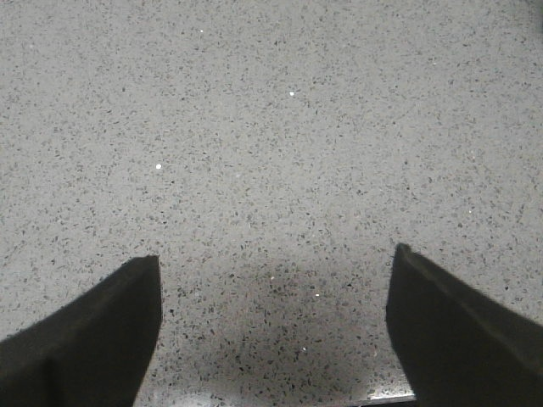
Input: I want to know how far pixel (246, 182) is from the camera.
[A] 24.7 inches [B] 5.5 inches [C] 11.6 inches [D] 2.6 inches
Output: C
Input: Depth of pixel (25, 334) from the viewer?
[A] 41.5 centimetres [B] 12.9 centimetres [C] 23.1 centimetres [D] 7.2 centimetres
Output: D
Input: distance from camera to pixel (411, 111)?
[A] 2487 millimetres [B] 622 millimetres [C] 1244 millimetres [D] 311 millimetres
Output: D
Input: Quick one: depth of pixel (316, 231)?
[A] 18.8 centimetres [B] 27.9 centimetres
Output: B
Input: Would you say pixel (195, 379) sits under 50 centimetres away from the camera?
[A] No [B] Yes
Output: B
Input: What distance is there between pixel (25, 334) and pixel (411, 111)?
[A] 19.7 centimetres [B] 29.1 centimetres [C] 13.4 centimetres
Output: B
